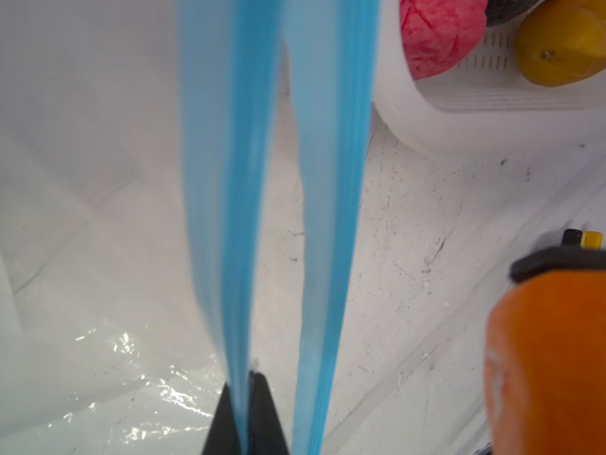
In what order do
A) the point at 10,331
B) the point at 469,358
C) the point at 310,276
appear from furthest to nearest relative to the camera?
the point at 469,358
the point at 310,276
the point at 10,331

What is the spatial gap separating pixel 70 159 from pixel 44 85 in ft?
0.104

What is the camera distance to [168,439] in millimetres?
191

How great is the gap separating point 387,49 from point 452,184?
8.71 inches

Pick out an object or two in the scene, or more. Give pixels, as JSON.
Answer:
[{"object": "light-blue zipper", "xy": [228, 179]}]

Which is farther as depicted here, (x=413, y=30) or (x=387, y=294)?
(x=387, y=294)

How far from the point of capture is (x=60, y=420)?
0.154 meters

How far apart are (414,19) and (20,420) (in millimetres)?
264

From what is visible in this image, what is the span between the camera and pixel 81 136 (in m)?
0.135

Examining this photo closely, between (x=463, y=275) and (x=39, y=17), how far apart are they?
35.1 cm

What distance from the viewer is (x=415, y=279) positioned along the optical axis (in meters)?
0.288

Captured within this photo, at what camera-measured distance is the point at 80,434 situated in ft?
0.528

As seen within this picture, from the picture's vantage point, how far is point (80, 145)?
135mm

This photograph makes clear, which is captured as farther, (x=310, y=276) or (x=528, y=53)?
(x=528, y=53)

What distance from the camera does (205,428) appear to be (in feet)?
0.670

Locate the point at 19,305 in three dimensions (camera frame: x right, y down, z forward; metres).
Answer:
(-0.136, 0.035, 0.133)

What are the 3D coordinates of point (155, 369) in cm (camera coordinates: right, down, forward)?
(-8.7, 7.7, 17.7)

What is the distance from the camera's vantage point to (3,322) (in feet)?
0.430
